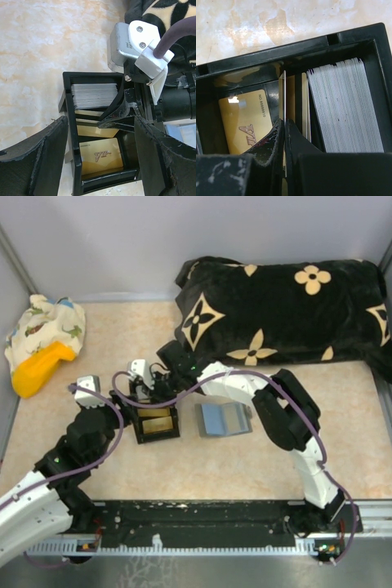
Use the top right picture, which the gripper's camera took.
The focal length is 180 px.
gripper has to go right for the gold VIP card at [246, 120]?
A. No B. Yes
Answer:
A
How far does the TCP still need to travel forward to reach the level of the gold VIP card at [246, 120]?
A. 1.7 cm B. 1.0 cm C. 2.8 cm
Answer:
C
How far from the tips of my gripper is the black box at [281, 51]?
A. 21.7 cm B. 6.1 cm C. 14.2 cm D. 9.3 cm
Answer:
B
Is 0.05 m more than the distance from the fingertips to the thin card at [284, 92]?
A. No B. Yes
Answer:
B
